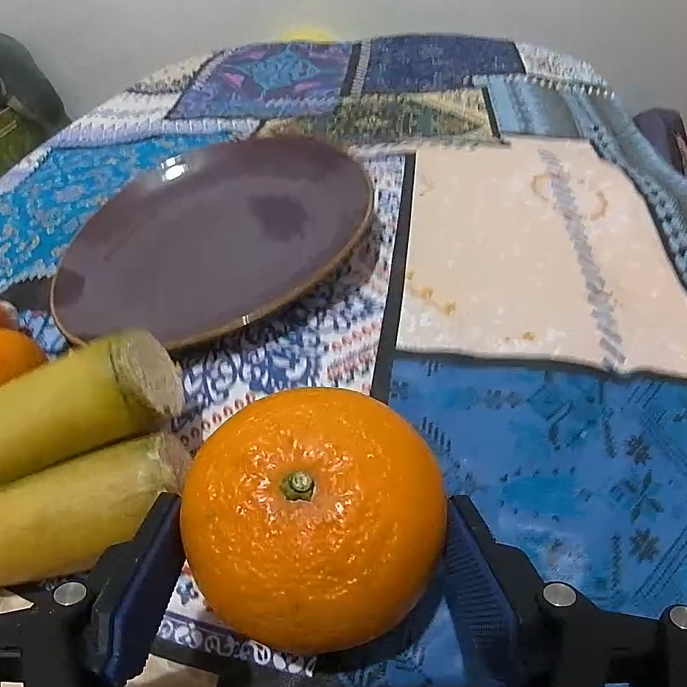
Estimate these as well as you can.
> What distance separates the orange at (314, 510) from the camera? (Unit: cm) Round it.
It's about 9 cm away.
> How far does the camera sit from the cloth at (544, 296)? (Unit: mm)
Somewhere near 199 mm.
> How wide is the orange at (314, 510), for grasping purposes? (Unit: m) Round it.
Roughly 0.06 m.
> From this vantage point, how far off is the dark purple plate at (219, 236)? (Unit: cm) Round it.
Maybe 26 cm.
